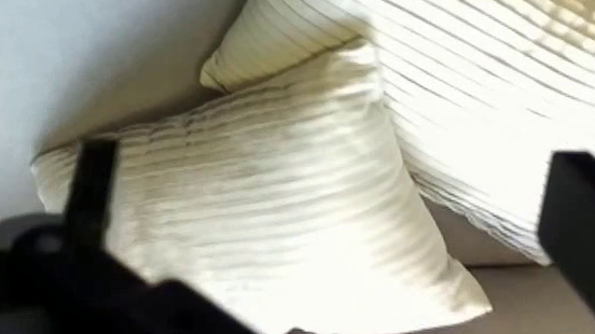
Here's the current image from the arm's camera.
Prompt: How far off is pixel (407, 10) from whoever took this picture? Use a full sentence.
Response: Pixel (407, 10) has a depth from the camera of 69.7 cm.

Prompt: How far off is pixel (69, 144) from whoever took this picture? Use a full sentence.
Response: Pixel (69, 144) has a depth from the camera of 85.9 cm.

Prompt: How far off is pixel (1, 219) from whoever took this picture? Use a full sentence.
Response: Pixel (1, 219) has a depth from the camera of 89.7 cm.

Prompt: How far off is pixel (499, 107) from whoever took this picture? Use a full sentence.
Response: Pixel (499, 107) has a depth from the camera of 73.5 cm.

